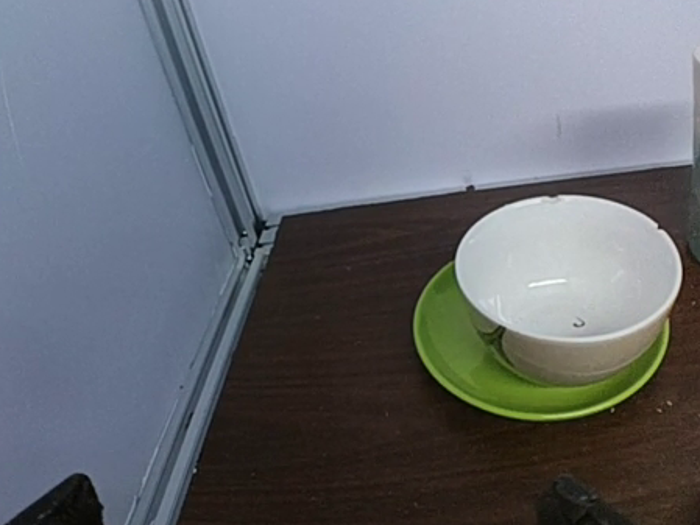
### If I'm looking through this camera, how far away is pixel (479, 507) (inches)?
8.8 in

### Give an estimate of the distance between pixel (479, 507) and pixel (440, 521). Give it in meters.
0.019 m

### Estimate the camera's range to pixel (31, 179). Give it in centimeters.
24.9 cm

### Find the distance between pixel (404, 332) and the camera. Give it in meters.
0.332 m

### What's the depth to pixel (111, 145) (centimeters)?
33.1 cm

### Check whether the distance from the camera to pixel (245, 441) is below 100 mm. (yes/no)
no

